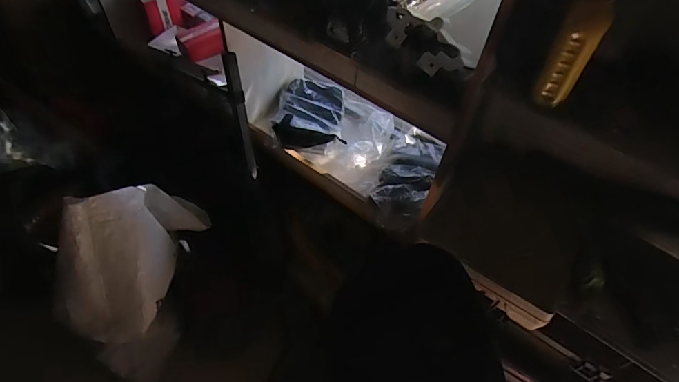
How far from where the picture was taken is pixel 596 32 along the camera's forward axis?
0.50 metres

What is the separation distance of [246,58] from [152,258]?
59.5 centimetres

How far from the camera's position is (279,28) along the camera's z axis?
3.169 ft

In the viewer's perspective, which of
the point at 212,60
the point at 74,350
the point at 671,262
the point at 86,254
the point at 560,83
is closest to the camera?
the point at 560,83

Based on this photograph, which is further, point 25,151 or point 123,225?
point 25,151

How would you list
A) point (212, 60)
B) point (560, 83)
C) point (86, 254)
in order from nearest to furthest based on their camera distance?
point (560, 83) < point (86, 254) < point (212, 60)

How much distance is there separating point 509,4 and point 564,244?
0.44 m

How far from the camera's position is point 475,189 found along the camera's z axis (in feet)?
2.83

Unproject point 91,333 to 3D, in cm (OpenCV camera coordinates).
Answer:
(-65.6, 37.7, 109.5)

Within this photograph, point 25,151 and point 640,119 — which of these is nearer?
point 640,119

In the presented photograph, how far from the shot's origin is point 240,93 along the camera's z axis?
3.734 feet

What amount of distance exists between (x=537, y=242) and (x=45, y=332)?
1233mm

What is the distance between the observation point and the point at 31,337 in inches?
42.27

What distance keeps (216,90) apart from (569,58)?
952 millimetres

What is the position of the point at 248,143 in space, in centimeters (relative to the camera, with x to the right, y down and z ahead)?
(-26.7, -14.0, 121.0)

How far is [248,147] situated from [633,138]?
935mm

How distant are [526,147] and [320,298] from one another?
882mm

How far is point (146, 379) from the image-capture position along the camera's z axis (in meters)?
1.29

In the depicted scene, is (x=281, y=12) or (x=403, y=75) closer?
(x=403, y=75)

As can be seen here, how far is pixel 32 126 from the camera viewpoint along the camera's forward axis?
129.5 cm

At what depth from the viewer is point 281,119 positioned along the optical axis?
1.24 meters

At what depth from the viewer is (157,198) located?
1.13m

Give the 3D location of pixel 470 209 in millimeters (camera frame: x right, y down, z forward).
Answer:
(278, 39, 875)
